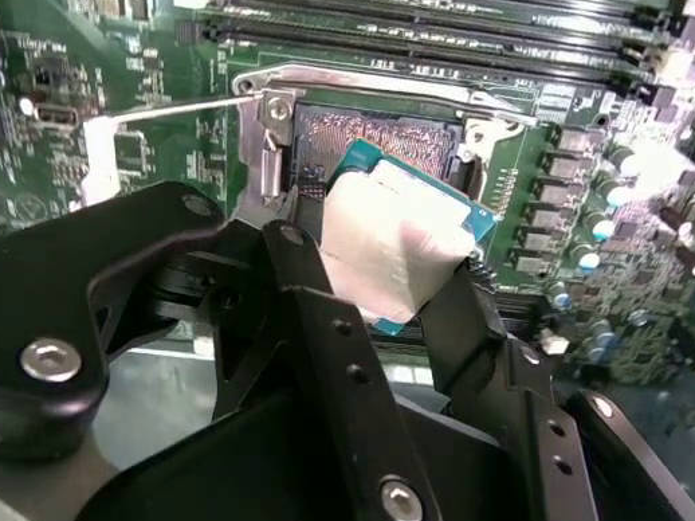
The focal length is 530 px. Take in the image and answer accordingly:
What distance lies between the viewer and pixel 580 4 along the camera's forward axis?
0.17 m

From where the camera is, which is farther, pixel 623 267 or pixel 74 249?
pixel 623 267

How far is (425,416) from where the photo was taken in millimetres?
86

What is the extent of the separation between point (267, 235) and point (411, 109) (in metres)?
0.10

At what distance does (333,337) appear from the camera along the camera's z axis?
82mm

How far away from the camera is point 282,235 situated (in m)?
0.11

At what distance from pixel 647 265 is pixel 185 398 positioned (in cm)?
20.1

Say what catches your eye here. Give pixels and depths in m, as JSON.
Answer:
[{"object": "cpu", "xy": [392, 231], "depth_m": 0.144}]

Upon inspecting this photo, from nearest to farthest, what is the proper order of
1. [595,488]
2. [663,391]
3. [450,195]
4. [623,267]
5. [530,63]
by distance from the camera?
1. [595,488]
2. [450,195]
3. [530,63]
4. [623,267]
5. [663,391]

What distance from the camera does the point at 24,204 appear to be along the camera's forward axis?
0.688 feet

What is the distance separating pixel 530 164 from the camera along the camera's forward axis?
199 mm

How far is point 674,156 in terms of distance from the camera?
7.75 inches

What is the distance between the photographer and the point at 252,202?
0.20 meters

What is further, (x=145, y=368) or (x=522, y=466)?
(x=145, y=368)

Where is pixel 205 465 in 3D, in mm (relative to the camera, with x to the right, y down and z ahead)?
(-17, 24, 62)

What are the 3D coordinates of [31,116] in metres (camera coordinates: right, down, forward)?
(-0.114, -0.052, 0.191)

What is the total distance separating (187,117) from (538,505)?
16.9 cm

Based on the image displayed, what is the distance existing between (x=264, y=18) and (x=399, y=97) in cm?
5.1
